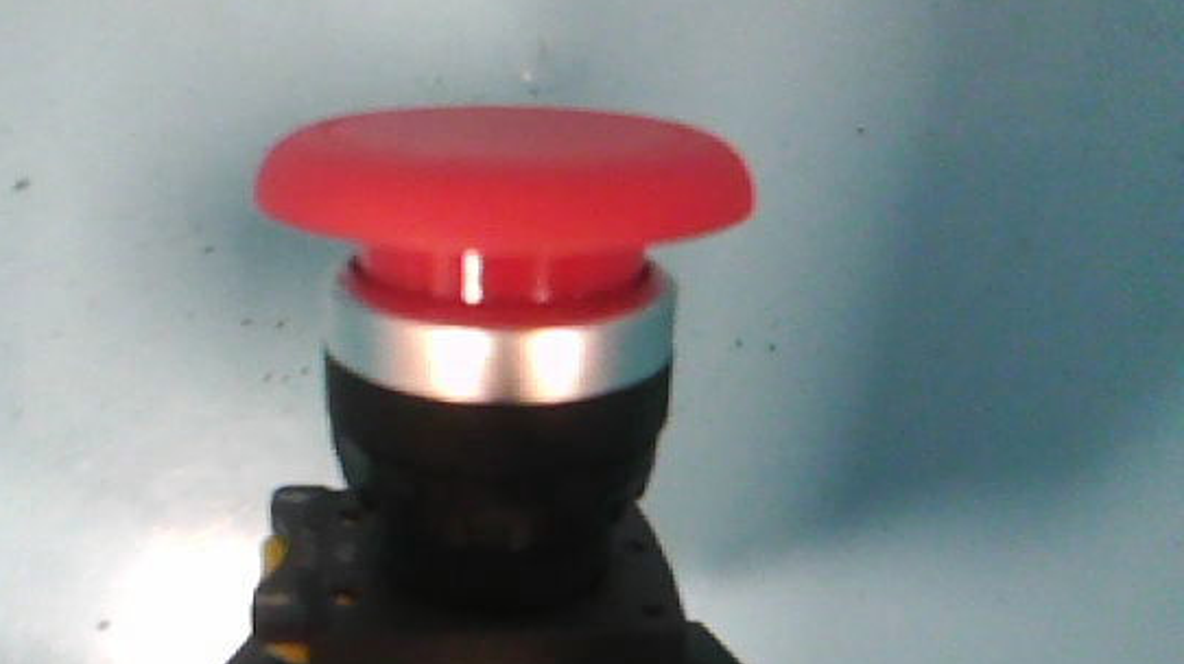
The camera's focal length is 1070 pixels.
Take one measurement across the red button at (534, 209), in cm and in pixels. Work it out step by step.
Real span ≈ 3.9 cm
Endpoints: (263, 209), (750, 209)
Apparent span = 750 - 263 = 487 px
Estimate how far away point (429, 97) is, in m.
0.144
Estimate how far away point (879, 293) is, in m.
0.146
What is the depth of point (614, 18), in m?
0.140
